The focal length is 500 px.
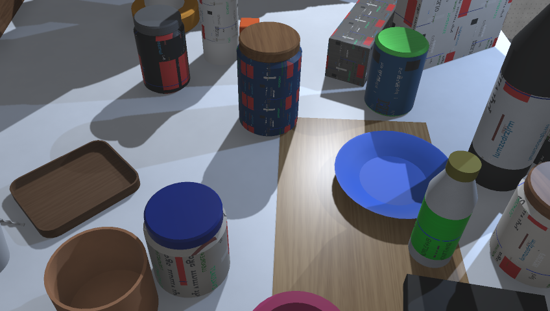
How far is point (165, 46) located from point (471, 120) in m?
0.456

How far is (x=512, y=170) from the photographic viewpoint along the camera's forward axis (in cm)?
61.4

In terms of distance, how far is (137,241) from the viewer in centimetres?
48.4

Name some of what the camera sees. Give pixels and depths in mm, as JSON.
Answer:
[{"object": "box", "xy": [357, 40], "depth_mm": 761}, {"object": "bottle", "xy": [445, 210], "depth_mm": 492}, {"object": "jar", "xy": [268, 78], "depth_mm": 630}, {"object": "tray", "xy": [74, 188], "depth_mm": 627}]

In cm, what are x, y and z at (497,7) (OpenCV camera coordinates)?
(36.1, -24.1, 81.9)

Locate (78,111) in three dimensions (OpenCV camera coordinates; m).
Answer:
(-0.288, -0.065, 0.738)

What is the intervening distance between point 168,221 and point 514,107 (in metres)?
0.393

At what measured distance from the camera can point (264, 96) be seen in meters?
0.651

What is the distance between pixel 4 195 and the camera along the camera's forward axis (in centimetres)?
62.0

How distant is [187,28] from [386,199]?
487 millimetres

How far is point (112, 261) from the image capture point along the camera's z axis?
53.1cm

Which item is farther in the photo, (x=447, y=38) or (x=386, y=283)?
(x=447, y=38)

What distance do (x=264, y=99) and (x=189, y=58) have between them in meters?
0.245

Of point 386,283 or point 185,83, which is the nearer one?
point 386,283

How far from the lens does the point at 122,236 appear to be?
498 millimetres

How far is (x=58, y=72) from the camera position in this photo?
80.5cm

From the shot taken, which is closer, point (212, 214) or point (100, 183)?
point (212, 214)

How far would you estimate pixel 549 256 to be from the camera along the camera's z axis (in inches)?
19.68
